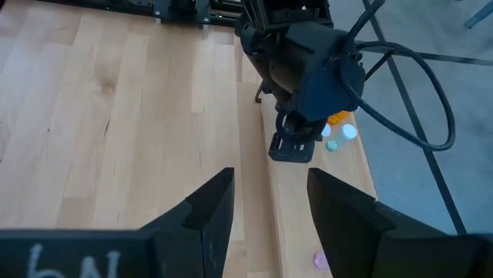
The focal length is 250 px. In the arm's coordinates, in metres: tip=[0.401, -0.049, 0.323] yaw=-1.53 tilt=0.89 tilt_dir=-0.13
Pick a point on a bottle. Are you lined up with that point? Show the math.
Bottle: pixel (348, 132)
Spot straight below the gripper: (208, 246)
Error right in the image ≈ 0.211 m
Error up in the image ≈ 0.171 m
Image right, in the arm's axes = (cos(yaw), sin(yaw)) = (cos(-1.53), sin(-1.53)) = (0.041, -0.999)
Image up, in the arm's axes = (-sin(yaw), cos(yaw)) = (0.999, 0.041)
Move = error right · image right + error up · image up = 0.211 · (0.041, -0.999) + 0.171 · (0.999, 0.041) = (0.179, -0.204) m
New position = tip + move = (0.401, -0.049) + (0.179, -0.204) = (0.580, -0.253) m
Length of the move = √(0.179² + (-0.204)²) = 0.271 m
Lined up (within 0.02 m)? 0.271 ≥ 0.02, so no
